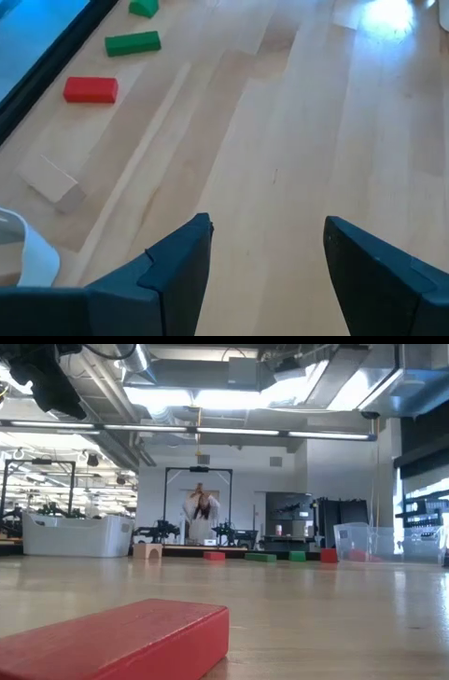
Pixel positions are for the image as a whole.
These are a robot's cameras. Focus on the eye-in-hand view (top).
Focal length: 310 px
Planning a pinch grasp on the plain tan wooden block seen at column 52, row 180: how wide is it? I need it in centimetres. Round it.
~3 centimetres
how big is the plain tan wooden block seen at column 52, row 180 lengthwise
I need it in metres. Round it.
~0.07 metres
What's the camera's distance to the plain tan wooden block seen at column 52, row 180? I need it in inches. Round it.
~12 inches
